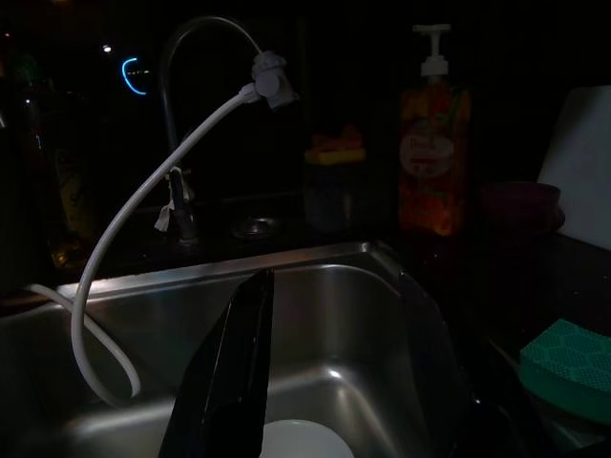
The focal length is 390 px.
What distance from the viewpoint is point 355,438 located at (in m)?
0.459

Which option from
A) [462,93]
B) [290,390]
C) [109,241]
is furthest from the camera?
[290,390]

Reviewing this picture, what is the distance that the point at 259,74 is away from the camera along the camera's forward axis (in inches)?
16.11

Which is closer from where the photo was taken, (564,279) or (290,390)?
(564,279)

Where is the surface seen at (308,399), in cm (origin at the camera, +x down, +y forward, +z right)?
(23.5, 51.9, 1.0)

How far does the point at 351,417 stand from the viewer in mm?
487

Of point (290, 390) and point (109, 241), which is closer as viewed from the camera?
point (109, 241)

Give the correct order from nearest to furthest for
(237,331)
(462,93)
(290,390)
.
(237,331) < (462,93) < (290,390)

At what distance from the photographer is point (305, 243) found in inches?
21.87

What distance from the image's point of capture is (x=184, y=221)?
0.530 meters

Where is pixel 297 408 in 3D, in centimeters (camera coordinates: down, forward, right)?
(24.1, 50.6, -0.5)

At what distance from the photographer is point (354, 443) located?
45.3 centimetres

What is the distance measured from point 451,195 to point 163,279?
38.5 centimetres

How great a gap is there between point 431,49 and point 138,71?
0.391 m

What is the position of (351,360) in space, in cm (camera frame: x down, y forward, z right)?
(18.7, 53.5, 7.0)

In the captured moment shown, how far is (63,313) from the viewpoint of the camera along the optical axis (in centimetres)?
47.3

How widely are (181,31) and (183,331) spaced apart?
371 millimetres

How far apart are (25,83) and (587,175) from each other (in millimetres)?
686

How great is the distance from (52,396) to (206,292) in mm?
226

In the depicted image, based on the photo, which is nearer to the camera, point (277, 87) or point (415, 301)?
point (415, 301)

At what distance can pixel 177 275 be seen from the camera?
0.507 metres

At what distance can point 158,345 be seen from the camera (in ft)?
1.658

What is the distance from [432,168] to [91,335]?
1.564 ft
